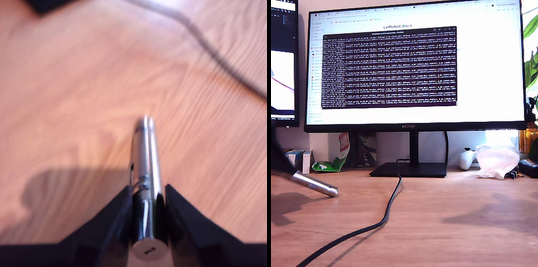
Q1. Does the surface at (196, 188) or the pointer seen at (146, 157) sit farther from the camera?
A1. The surface at (196, 188)

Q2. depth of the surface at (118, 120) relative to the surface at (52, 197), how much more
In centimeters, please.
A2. ~3.0 cm

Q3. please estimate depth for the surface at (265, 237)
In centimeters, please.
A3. ~16.6 cm

